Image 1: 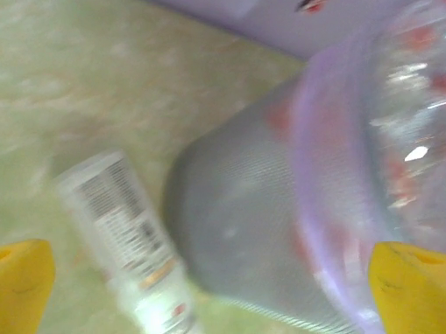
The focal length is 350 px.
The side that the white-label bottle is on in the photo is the left.
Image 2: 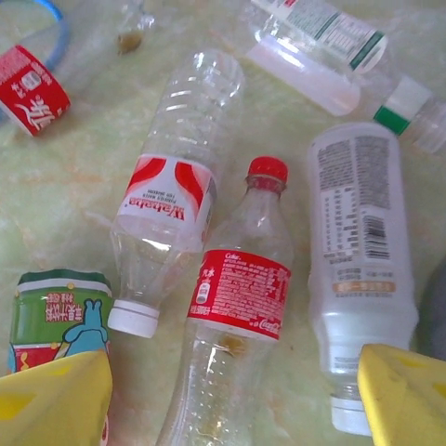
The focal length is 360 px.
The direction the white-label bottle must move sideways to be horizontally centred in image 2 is left.
